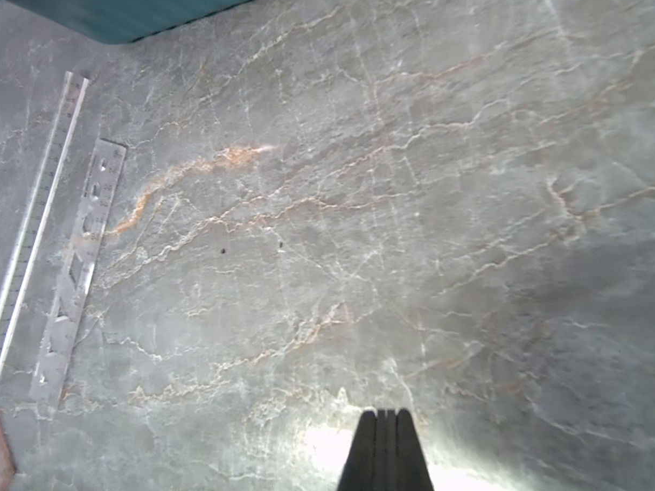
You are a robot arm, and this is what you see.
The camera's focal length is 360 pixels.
In this picture, how far from the camera is pixel 237,448?
0.179m
What's the z-distance of pixel 3,386 from the camera?
0.287m
What's the camera's distance to pixel 387,165?
0.152m
Checking: how far is pixel 522,12 from my camera right now?
0.127m
Which sits in front relative to the camera, pixel 236,279 or pixel 425,188?
pixel 425,188
Depth to pixel 458,236, please.
0.134m
What's the distance between pixel 236,279 and pixel 458,236?
0.110m
